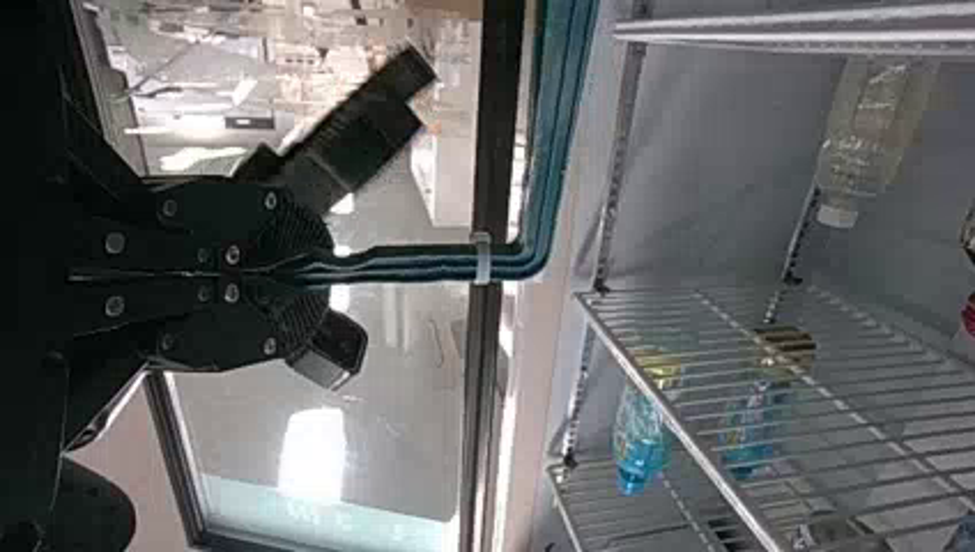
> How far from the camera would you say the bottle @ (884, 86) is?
Approximately 400 mm.
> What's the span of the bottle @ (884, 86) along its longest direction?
Approximately 137 mm.
